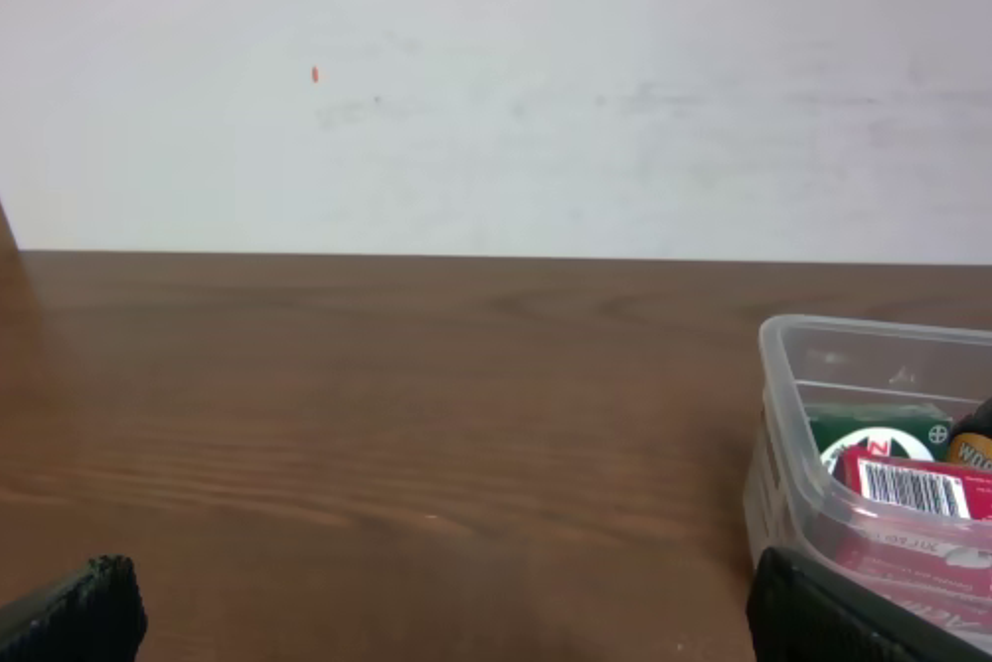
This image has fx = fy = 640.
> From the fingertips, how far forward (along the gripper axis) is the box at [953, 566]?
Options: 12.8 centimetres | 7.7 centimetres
7.7 centimetres
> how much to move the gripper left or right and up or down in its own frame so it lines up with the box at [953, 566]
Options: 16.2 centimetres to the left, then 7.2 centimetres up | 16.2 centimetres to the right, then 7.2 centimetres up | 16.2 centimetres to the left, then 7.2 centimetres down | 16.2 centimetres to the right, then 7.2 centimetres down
16.2 centimetres to the right, then 7.2 centimetres down
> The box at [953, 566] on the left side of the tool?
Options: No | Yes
No
